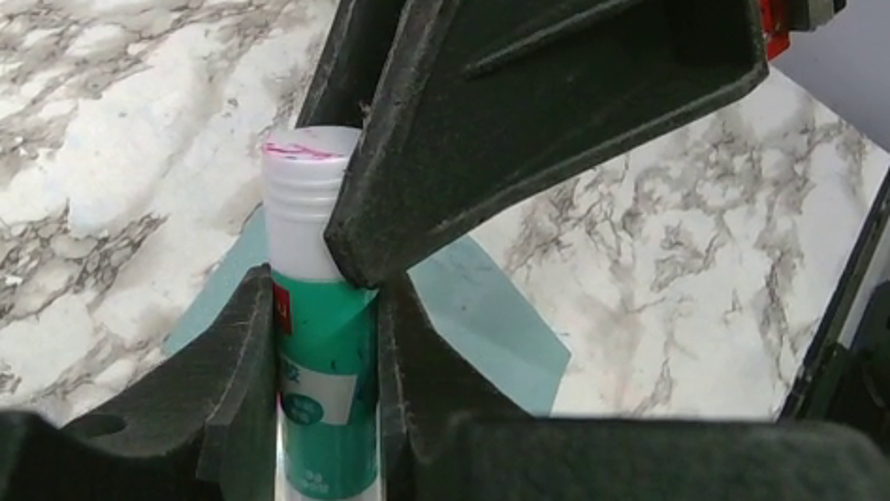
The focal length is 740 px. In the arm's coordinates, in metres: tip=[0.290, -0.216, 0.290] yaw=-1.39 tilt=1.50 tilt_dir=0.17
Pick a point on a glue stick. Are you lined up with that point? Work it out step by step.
Glue stick: pixel (320, 315)
Going straight down, the gripper lands at: (334, 287)
Error right in the picture ≈ -0.006 m
Error up in the picture ≈ -0.015 m
Picture right, in the arm's axes = (cos(yaw), sin(yaw)) = (cos(-1.39), sin(-1.39)) = (0.180, -0.984)
Picture up, in the arm's axes = (-sin(yaw), cos(yaw)) = (0.984, 0.180)
Move = error right · picture right + error up · picture up = -0.006 · (0.180, -0.984) + (-0.015) · (0.984, 0.180) = (-0.016, 0.003) m
Goal = tip + move = (0.290, -0.216) + (-0.016, 0.003) = (0.274, -0.213) m
Distance to move = √((-0.016)² + 0.003²) = 0.016 m
Lined up (within 0.02 m)? 0.016 < 0.02, so yes
